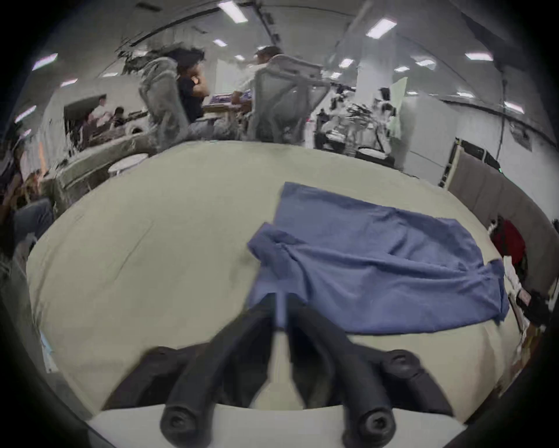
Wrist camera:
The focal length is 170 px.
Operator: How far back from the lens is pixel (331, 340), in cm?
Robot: Around 6 cm.
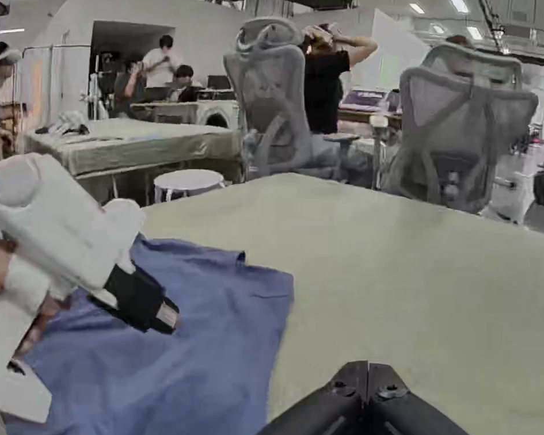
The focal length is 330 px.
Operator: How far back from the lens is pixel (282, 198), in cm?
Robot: Around 107 cm.
